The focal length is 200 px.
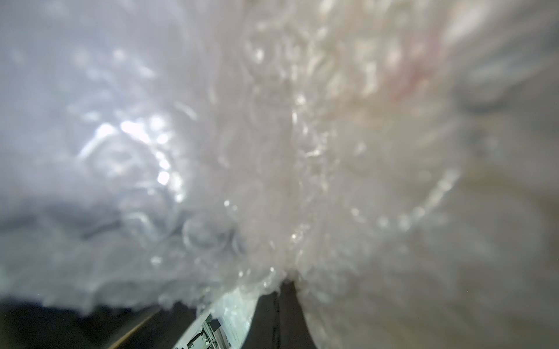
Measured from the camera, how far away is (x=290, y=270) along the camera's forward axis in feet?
0.27

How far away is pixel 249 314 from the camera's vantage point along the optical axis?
8.7 cm

